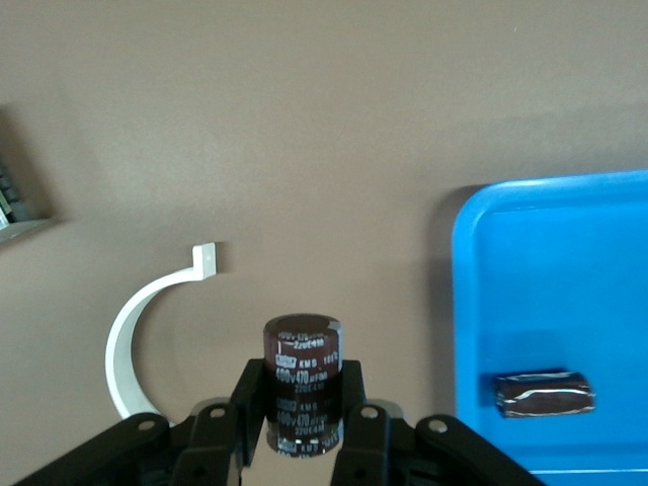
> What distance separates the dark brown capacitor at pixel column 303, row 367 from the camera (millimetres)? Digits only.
134
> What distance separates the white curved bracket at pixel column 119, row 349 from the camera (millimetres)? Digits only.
308
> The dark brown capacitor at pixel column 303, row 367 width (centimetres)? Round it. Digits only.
3
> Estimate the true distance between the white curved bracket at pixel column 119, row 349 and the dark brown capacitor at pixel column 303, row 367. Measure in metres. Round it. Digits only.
0.24
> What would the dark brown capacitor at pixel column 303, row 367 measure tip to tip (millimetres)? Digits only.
50
